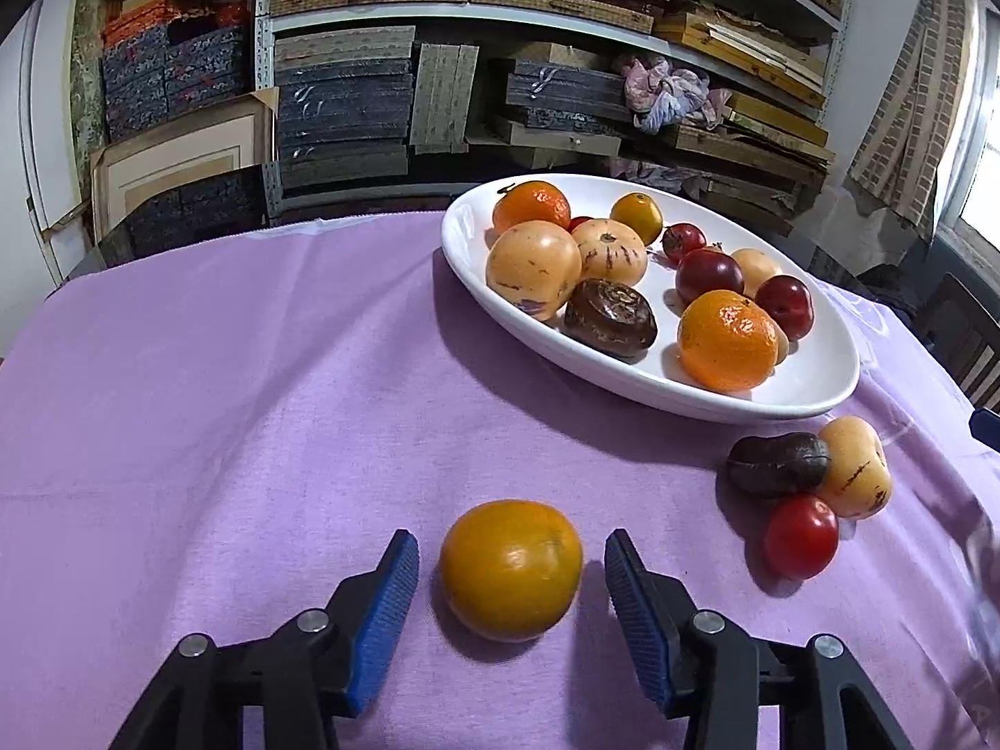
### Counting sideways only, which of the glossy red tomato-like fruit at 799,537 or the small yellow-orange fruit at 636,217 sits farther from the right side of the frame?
the small yellow-orange fruit

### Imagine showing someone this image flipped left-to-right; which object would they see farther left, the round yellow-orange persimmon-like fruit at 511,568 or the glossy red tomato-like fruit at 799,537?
the glossy red tomato-like fruit

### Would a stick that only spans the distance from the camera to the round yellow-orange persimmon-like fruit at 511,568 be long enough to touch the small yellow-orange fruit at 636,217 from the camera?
no

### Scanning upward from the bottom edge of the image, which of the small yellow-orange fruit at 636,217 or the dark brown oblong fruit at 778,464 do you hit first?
the dark brown oblong fruit

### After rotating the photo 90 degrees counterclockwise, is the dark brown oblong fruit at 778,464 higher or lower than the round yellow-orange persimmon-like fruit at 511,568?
higher

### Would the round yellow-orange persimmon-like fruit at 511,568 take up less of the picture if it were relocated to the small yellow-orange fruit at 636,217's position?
yes

